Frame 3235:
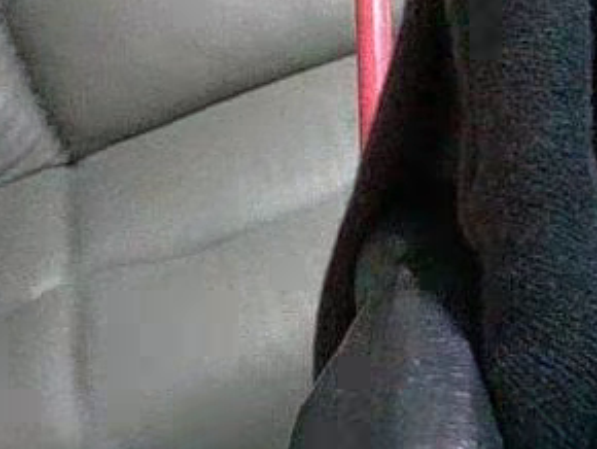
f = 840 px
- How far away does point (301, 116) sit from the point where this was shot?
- 96.6 centimeters
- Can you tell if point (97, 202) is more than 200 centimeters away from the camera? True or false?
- false
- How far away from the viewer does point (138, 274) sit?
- 83.5 centimeters
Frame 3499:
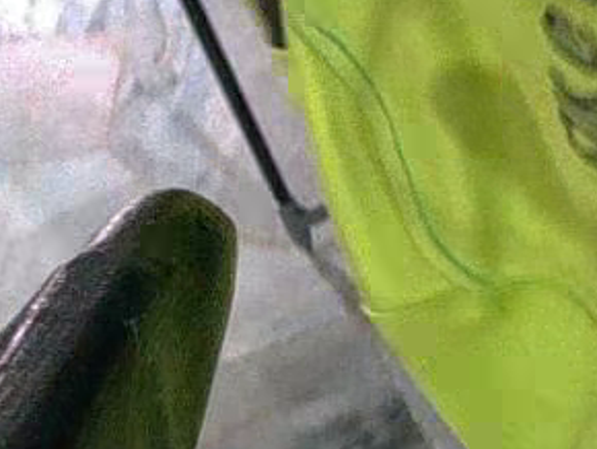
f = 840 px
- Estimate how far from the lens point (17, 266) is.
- 97.0 centimeters
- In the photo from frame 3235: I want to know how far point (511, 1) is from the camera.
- 6.5 centimeters
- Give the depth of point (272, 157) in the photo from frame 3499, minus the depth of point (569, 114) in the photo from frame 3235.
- 83.6 centimeters
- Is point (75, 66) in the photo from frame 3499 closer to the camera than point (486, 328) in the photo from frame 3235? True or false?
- false
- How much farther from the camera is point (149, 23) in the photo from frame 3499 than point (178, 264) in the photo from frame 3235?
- 25.4 centimeters
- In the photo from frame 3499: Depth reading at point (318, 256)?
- 89.0 centimeters
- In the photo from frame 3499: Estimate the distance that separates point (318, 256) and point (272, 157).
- 11.5 centimeters
